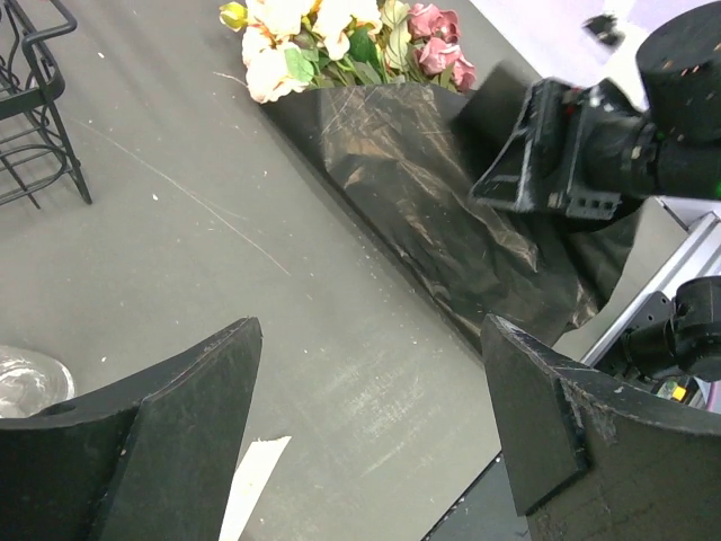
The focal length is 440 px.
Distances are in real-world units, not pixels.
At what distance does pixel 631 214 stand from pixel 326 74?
1.173ft

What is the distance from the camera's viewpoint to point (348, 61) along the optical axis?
0.497 metres

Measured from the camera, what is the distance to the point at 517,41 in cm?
70.4

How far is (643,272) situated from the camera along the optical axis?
0.585 meters

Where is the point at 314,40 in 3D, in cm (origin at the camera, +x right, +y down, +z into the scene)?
(-5.8, -26.0, 49.2)

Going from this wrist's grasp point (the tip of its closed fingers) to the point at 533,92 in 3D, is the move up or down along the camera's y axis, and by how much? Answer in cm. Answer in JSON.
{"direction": "up", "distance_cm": 15.8}

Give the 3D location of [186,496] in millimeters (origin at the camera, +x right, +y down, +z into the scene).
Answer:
(-38, 47, 91)

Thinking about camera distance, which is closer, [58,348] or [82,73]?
[58,348]

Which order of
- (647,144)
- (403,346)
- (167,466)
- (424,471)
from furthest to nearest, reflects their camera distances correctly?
(403,346) > (424,471) > (647,144) > (167,466)

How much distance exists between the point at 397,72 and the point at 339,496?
466mm

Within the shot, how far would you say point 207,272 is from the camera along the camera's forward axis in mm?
415

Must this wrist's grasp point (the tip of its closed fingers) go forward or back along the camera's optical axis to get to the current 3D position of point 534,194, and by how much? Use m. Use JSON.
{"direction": "forward", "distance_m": 0.204}

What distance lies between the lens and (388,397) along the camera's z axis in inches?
16.44

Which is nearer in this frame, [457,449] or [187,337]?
[187,337]

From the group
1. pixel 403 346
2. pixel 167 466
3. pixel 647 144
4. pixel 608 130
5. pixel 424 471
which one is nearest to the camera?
pixel 167 466

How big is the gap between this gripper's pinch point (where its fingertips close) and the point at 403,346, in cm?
30.1

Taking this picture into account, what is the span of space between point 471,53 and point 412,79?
18.8cm

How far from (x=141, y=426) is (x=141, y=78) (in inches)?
20.25

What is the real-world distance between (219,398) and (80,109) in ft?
1.519

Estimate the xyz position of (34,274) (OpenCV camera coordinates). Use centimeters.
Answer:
(-28.5, 0.3, 37.3)

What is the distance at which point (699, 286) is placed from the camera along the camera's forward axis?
16.64 inches

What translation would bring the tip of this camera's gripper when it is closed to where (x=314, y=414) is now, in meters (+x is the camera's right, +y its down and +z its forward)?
(-0.047, 0.108, 0.243)

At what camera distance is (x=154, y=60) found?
1.618 ft

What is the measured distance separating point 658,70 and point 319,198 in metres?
0.323

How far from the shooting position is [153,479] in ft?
0.256

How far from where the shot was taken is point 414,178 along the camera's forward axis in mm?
472
